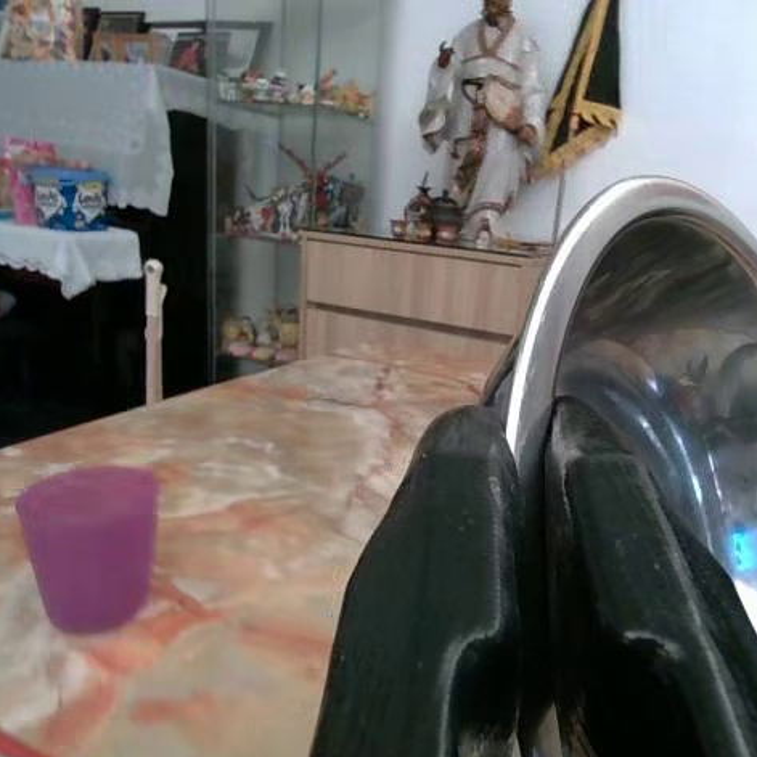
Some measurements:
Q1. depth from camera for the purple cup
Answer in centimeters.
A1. 35.4

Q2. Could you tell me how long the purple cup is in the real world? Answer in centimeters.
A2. 9.7

